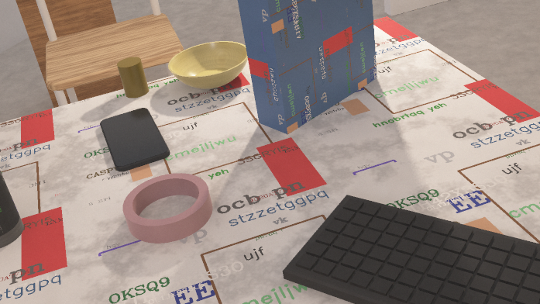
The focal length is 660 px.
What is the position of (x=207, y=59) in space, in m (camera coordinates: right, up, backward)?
(-0.102, 0.150, -1.065)

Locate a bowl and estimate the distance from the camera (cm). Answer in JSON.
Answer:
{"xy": [209, 63], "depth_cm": 106.3}

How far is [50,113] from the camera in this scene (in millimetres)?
1017

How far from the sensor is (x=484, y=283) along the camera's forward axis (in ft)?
1.869

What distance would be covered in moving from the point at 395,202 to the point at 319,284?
152mm

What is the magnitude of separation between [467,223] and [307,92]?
0.943ft

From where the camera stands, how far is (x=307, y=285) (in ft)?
2.015

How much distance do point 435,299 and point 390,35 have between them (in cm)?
60.5

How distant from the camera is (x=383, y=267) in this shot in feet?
1.976

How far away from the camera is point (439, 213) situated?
0.682 meters

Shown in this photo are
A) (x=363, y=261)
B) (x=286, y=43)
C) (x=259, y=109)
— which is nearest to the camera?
(x=363, y=261)

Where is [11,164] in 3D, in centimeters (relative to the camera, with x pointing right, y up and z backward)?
(-35.6, -1.8, -89.8)

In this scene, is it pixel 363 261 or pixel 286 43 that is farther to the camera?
pixel 286 43

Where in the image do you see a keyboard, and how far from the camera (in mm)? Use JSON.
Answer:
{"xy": [451, 277], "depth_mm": 581}

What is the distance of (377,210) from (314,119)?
0.239 meters

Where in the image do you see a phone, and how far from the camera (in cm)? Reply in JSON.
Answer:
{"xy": [133, 139], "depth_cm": 89.0}

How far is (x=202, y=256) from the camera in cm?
67.8

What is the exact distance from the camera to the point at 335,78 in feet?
2.921

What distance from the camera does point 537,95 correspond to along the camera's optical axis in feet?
7.943
